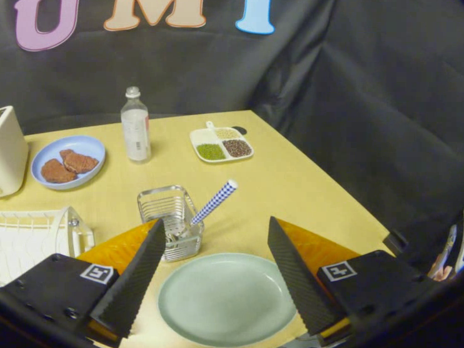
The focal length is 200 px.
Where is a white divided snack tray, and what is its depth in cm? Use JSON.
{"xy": [204, 135], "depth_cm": 63.6}
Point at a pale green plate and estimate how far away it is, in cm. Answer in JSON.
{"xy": [220, 295], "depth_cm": 22.3}
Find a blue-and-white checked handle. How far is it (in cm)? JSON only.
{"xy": [231, 185], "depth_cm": 21.5}
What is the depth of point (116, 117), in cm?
76.3
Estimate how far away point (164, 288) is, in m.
0.215
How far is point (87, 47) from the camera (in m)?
0.528
